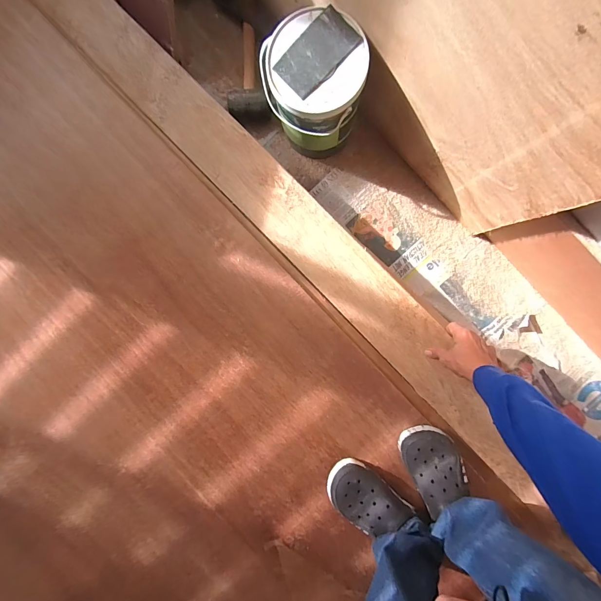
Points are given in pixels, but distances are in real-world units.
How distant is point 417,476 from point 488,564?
0.21 meters

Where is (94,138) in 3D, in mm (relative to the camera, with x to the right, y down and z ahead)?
(-463, -365, 724)

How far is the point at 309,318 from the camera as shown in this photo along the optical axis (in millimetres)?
728

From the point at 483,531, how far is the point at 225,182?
804 millimetres

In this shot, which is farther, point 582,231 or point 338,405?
point 338,405

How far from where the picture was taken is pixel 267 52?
54.0 centimetres

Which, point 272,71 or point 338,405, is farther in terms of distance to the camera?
point 338,405

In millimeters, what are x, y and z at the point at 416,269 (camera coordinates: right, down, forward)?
(272, -72, 754)

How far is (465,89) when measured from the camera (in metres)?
0.46

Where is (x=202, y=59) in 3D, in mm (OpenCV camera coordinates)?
(-228, -562, 752)

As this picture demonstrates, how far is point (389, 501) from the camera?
2.184 ft

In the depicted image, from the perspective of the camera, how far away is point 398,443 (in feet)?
2.32

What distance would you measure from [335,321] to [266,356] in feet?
0.57

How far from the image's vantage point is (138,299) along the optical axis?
735 millimetres

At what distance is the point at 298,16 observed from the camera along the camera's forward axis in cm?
53.4

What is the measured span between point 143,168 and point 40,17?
389 millimetres

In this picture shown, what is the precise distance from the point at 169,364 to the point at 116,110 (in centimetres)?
57.6

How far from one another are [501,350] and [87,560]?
3.579 feet

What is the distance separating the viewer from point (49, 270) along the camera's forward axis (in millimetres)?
733

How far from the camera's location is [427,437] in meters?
0.68

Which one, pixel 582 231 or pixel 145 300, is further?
pixel 145 300
